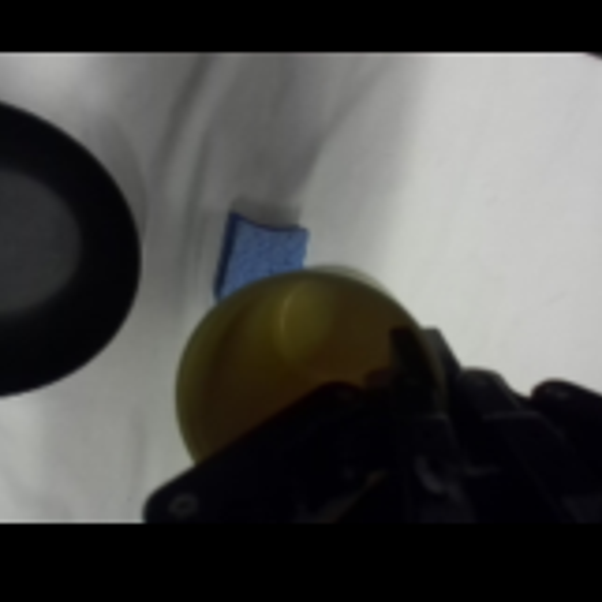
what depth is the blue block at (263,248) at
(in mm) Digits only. 334
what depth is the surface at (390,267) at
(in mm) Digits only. 409
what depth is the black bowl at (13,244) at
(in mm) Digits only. 327
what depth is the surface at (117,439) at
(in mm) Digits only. 381
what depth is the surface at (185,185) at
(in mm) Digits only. 348
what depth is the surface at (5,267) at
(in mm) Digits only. 329
